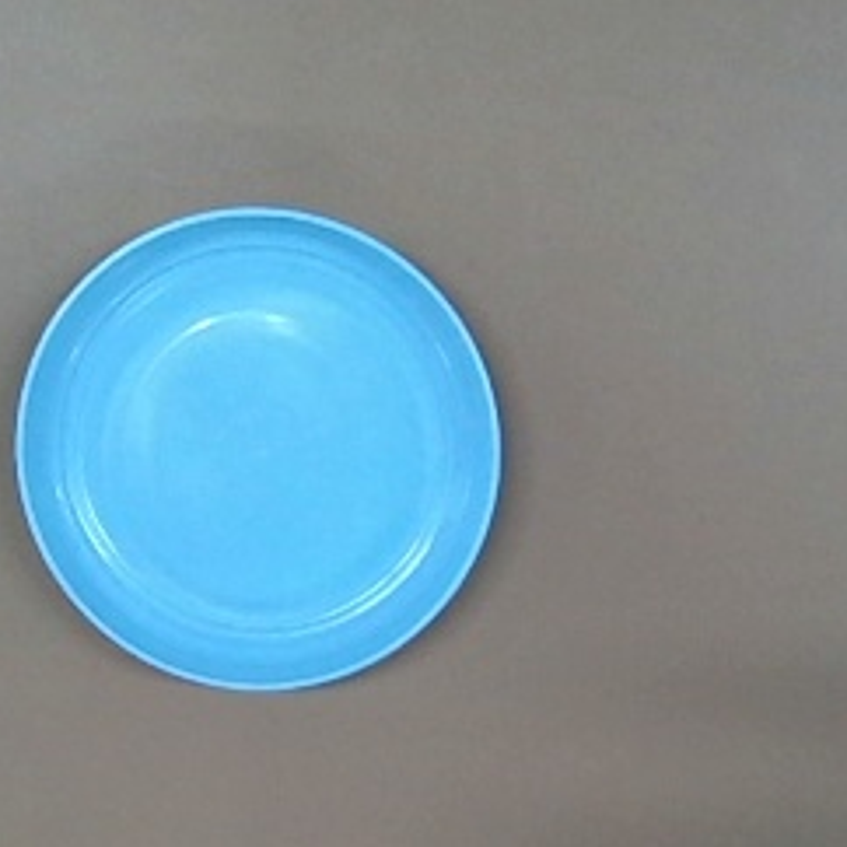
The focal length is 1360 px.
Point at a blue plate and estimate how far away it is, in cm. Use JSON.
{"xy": [257, 400], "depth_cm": 57.3}
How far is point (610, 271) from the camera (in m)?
0.569
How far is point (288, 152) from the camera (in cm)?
55.7
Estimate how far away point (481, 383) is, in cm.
56.2
